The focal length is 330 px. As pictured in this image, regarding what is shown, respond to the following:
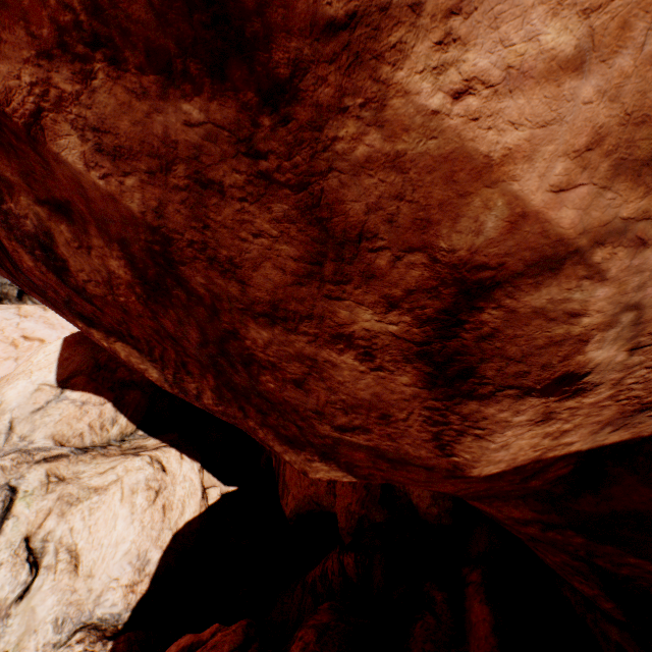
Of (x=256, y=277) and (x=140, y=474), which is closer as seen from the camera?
(x=256, y=277)

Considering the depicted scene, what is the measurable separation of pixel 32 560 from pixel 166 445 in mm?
3664

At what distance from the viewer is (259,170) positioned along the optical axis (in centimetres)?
123

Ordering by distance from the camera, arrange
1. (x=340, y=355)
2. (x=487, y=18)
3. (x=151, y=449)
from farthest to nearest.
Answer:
1. (x=151, y=449)
2. (x=340, y=355)
3. (x=487, y=18)

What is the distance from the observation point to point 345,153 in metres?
1.06

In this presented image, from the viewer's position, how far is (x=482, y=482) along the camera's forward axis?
2.49 metres

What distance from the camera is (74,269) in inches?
89.6

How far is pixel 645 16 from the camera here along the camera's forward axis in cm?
80

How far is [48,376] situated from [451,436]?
11396mm

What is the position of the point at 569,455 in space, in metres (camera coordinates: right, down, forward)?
(1.58, 0.84, 2.12)

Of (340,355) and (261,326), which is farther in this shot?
(261,326)

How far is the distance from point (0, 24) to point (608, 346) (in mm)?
2596

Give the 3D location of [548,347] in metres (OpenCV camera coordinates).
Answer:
(0.91, 0.09, 1.33)

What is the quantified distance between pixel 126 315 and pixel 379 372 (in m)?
2.11

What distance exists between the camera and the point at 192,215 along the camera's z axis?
58.1 inches

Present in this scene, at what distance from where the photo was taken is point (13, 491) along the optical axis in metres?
7.48

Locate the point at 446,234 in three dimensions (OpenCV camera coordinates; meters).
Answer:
(0.42, -0.32, 1.14)

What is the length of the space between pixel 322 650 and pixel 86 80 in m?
6.97

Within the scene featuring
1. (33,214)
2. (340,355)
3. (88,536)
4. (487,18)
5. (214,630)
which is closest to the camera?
(487,18)

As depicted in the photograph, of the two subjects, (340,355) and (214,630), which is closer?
(340,355)

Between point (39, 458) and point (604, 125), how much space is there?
1158cm

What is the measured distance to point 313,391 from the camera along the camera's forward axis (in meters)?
2.07

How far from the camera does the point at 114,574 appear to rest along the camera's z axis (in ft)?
25.9
